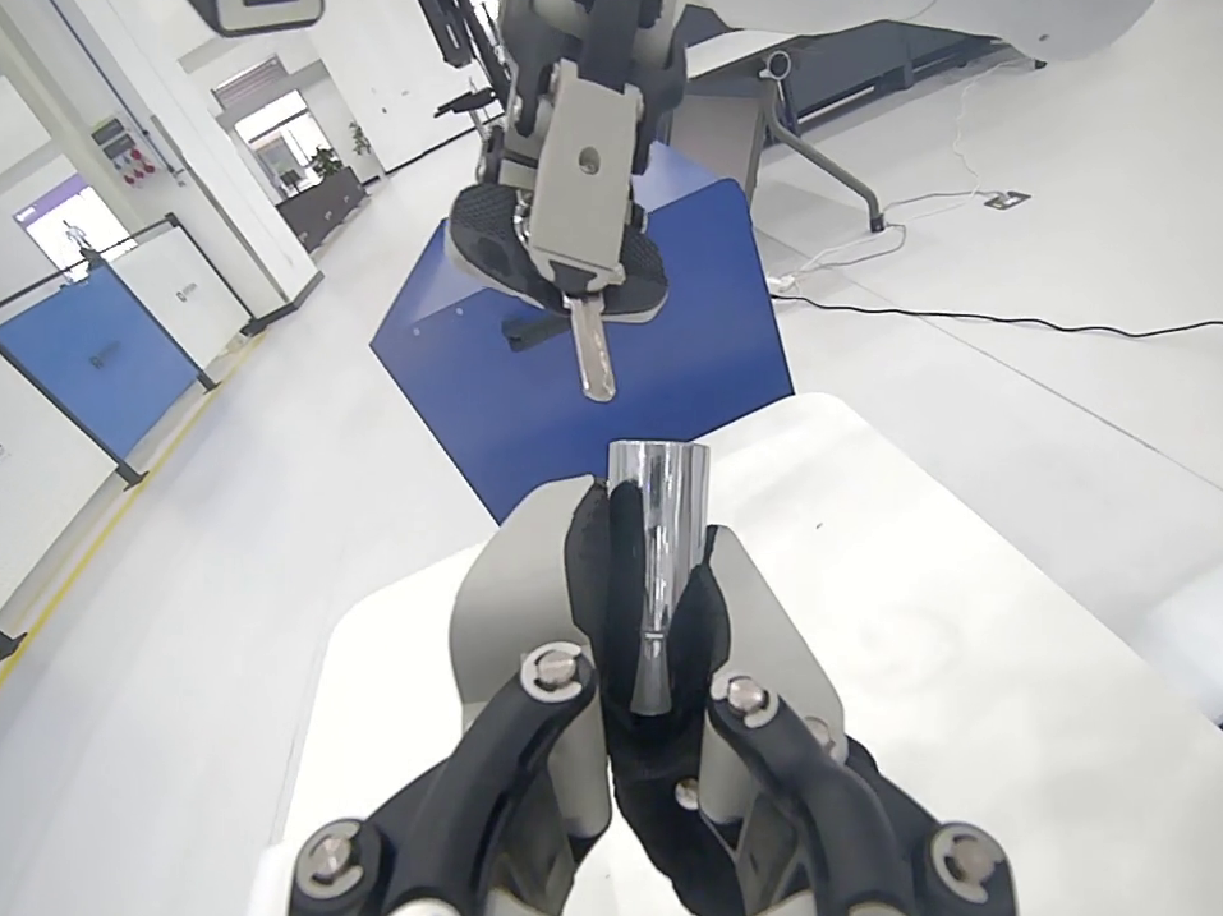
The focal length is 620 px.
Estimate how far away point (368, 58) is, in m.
5.23
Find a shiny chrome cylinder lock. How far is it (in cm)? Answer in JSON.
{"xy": [656, 523], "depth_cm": 11.7}
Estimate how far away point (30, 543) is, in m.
2.90
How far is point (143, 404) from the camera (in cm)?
389.5
